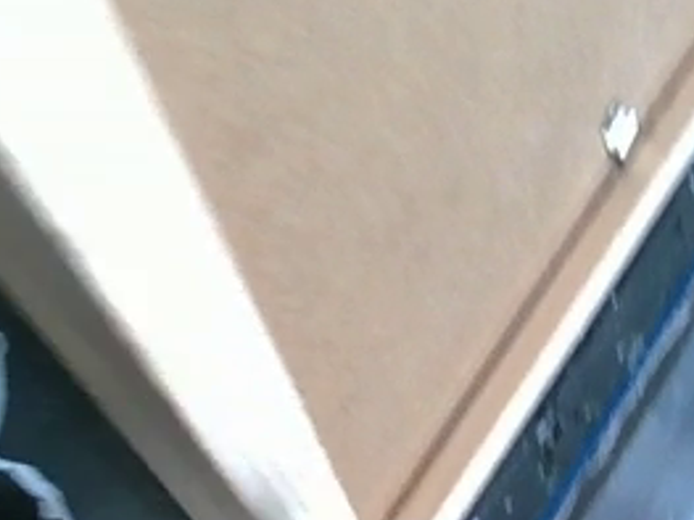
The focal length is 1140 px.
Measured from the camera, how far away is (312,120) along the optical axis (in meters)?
0.152

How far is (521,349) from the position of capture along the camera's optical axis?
0.235 meters

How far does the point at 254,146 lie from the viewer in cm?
14.2

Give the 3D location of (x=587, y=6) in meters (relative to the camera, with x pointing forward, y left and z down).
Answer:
(0.216, -0.042, -0.044)

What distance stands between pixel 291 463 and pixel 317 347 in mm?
28

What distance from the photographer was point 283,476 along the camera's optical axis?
148 millimetres

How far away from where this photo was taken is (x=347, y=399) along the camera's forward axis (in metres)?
0.186

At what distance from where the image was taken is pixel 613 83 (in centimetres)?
23.9

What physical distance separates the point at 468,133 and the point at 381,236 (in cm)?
2.6

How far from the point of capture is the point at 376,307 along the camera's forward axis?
0.184m

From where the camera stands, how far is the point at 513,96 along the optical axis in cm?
20.2

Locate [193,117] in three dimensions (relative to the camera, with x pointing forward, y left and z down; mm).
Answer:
(130, 17, -16)

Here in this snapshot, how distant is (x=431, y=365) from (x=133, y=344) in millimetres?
108

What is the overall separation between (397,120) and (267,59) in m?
0.037

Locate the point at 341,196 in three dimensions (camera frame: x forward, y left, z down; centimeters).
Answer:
(16.5, 0.1, -0.9)

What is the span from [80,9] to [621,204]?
0.187m

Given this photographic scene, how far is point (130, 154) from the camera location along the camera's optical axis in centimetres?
9.6
